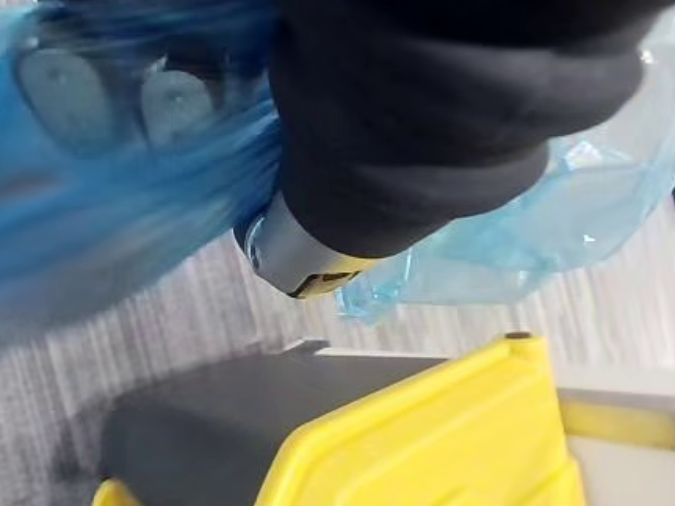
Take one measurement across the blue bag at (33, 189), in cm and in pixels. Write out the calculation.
Real size ≈ 6.1 cm
Opposite edges: (9, 8), (52, 330)
Size in pixels = √((52 - 9)² + (330 - 8)²) = 325 px
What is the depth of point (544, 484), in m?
0.368
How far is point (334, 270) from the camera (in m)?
0.102
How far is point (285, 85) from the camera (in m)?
0.072
